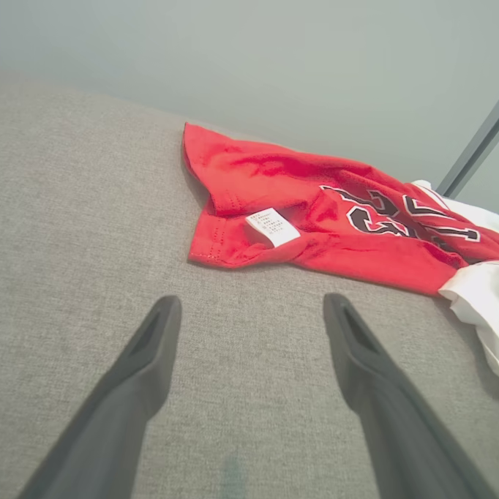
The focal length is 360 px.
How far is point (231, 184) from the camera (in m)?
0.278
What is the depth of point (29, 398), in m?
0.143
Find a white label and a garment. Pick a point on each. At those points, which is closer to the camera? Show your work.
White label: pixel (266, 220), depth ~ 24.4 cm
Garment: pixel (386, 236), depth ~ 28.1 cm
Comparison: 24.4 < 28.1
Closer to the camera: white label
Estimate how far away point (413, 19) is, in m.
0.622
